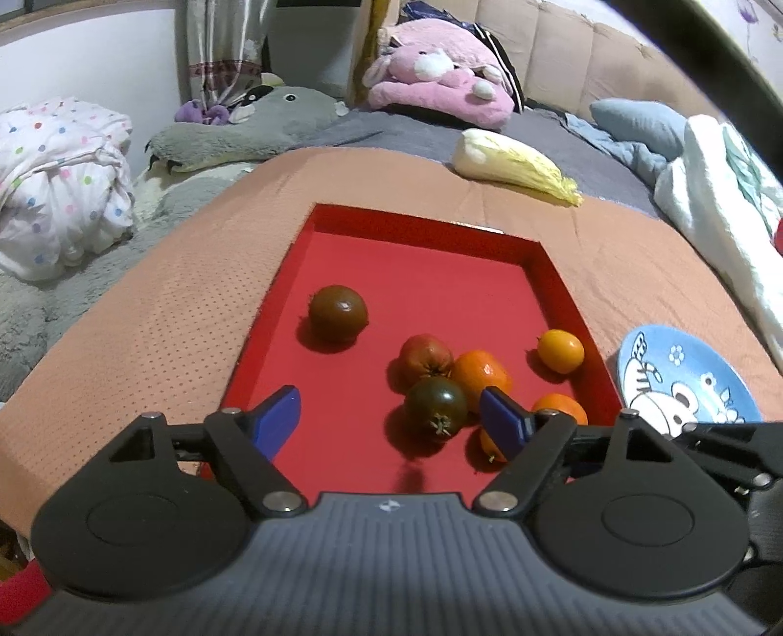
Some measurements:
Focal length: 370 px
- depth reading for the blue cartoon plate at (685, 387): 0.270m
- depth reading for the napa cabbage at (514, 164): 0.516m
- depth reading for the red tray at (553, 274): 0.325m
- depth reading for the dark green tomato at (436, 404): 0.187m
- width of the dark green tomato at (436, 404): 0.035m
